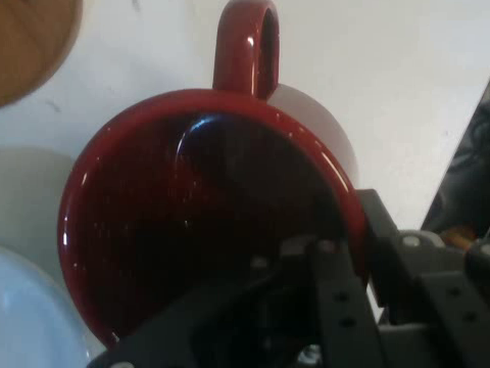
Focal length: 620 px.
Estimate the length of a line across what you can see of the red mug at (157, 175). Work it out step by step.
Actual span ≈ 7.1 cm
Endpoints: (61, 202), (311, 133)
Apparent span = √((311 - 61)² + (202 - 133)²) = 259 px
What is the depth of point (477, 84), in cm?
38.7
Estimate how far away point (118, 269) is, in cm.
19.6
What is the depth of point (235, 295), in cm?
12.4
